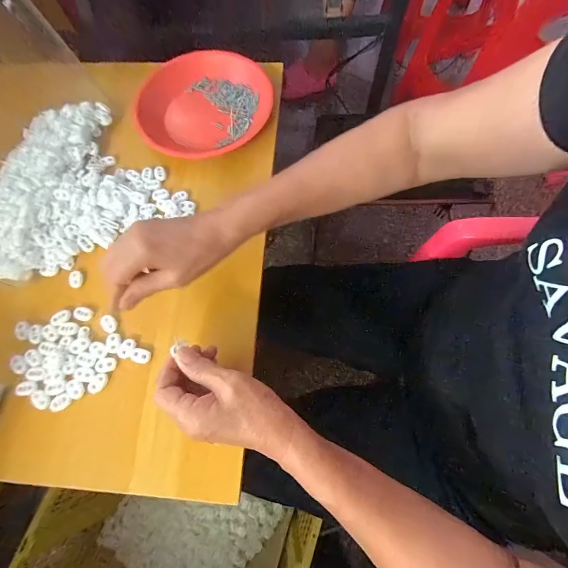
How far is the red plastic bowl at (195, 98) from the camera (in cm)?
47.2
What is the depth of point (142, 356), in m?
0.35
